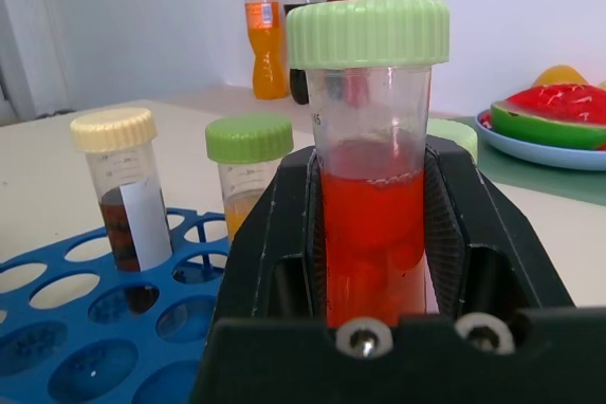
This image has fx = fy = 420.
Operator: the green cap located at (250, 139) how wide
Answer in meters. Return JSON.
Robot: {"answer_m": 0.034}
Operator: Of the green cap located at (250, 139) and the red liquid located at (372, 216), which is a longer way from the camera? Return JSON.
Robot: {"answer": "green cap"}
Operator: I want to know how far the red liquid located at (372, 216) is from the green cap located at (250, 139). Answer in meters. Return JSON.
Robot: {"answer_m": 0.089}
